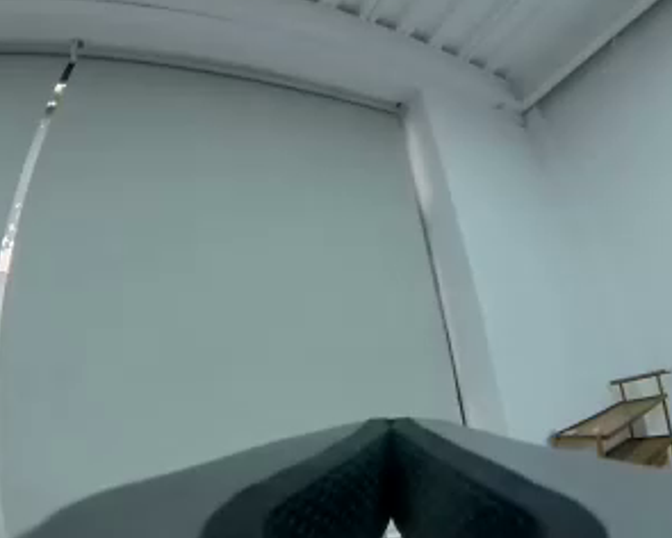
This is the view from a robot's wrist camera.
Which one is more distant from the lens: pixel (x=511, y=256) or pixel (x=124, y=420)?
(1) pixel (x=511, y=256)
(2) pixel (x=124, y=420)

1

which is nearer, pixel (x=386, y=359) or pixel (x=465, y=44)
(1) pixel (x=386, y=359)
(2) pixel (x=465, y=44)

1

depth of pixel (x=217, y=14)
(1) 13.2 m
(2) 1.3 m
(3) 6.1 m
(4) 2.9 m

2

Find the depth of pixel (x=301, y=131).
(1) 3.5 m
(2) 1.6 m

2

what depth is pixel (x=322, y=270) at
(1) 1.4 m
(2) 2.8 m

1

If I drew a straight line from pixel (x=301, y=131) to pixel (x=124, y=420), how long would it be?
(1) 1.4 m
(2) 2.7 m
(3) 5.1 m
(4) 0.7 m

1

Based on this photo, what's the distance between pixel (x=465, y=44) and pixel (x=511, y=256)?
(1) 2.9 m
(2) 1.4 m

2

